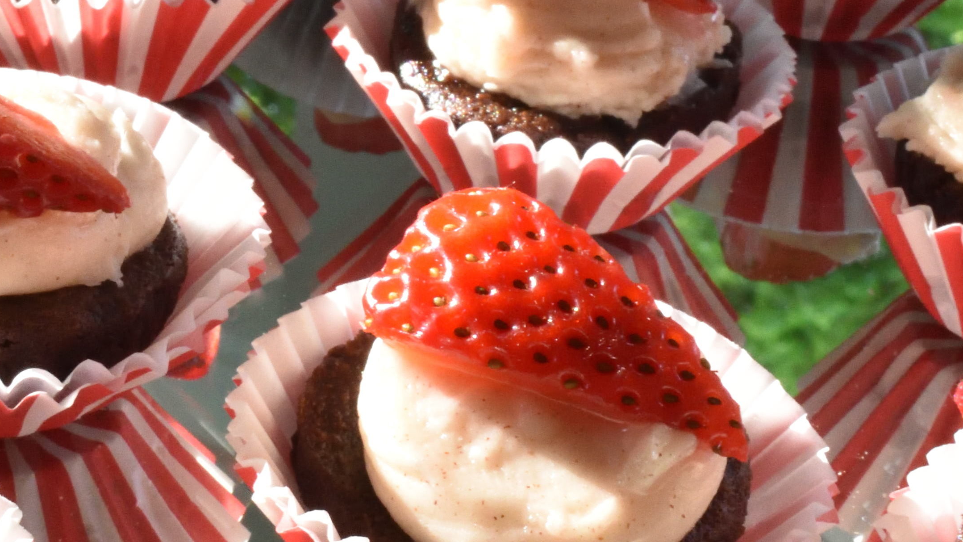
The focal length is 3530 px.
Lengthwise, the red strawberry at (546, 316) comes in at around 1.3 in.
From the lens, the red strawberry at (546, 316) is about 12.0 in away.
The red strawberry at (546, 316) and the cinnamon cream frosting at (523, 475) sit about 0.6 in from each other.
